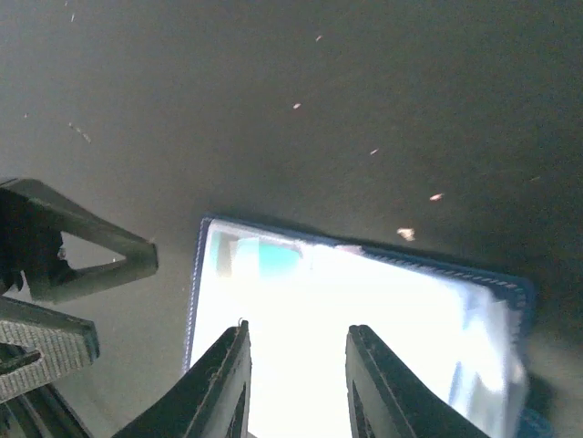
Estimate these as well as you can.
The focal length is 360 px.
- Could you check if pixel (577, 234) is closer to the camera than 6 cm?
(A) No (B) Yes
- A
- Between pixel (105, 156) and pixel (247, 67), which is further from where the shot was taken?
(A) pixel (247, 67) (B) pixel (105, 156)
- B
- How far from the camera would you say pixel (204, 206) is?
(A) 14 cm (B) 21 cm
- B
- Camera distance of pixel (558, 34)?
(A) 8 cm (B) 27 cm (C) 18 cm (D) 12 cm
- D
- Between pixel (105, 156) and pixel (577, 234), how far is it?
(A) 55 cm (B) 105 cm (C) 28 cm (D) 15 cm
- C
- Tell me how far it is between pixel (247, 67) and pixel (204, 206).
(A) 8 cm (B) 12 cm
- A
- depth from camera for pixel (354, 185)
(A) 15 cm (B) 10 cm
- A
